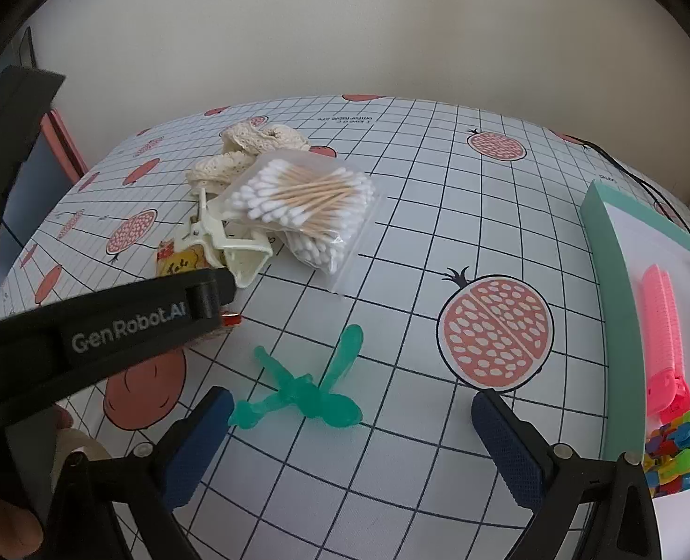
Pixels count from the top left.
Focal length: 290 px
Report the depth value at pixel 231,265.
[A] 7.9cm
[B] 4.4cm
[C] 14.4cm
[C]
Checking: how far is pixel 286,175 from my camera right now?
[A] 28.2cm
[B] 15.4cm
[B]
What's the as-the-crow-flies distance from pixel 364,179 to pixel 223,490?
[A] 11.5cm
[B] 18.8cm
[B]
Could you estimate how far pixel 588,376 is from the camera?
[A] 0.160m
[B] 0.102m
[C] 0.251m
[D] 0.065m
[B]
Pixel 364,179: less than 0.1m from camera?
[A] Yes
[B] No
[B]
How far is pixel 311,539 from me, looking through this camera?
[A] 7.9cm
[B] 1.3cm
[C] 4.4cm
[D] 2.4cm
[A]
